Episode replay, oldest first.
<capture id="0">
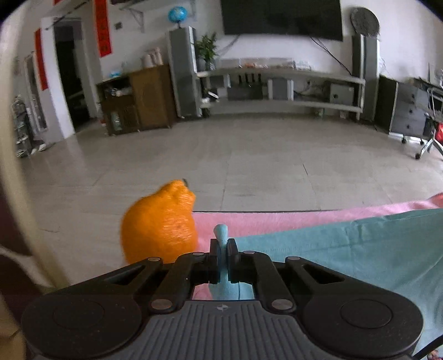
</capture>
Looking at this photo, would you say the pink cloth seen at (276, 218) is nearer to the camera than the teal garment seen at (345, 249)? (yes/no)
No.
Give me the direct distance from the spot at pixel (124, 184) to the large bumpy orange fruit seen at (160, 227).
3.7 ft.
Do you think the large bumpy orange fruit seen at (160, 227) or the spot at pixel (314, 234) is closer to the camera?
The large bumpy orange fruit seen at (160, 227).
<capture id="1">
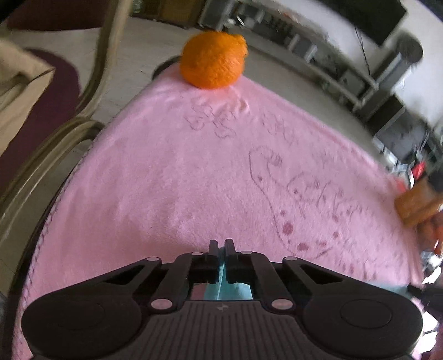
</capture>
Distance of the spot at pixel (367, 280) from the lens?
0.7 ft.
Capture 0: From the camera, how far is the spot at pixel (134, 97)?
5.6 ft.
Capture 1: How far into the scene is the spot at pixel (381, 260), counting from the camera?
0.8 ft.
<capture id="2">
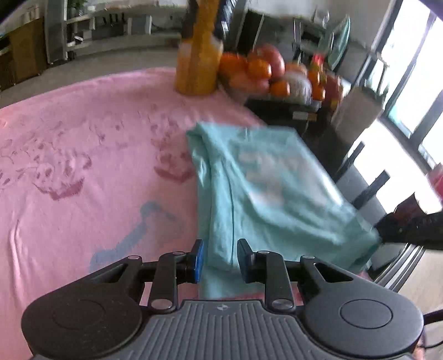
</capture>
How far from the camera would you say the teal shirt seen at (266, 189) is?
0.8 ft.
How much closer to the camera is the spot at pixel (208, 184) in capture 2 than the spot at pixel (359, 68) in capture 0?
3.9 ft.
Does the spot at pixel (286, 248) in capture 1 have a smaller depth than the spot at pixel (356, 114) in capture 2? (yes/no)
Yes.
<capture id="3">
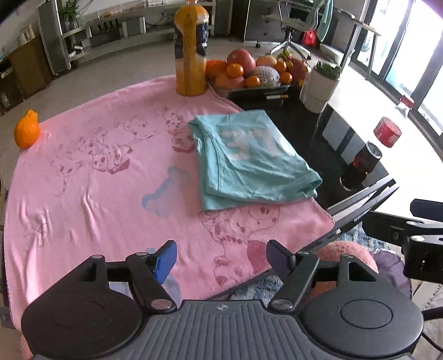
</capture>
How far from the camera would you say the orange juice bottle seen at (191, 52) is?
1.4 ft.
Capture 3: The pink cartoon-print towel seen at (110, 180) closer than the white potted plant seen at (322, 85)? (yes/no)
Yes.
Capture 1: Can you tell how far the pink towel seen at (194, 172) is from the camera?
0.7 ft.
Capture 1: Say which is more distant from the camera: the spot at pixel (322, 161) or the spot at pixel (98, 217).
The spot at pixel (322, 161).
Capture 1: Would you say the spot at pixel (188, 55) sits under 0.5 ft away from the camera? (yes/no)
No.
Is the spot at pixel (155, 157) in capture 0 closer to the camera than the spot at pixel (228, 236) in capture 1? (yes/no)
No.
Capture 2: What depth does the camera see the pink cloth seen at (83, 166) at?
0.7 ft.
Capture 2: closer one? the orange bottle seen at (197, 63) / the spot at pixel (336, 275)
The spot at pixel (336, 275).
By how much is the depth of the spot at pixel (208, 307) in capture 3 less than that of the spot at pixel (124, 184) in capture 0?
3.7 ft.
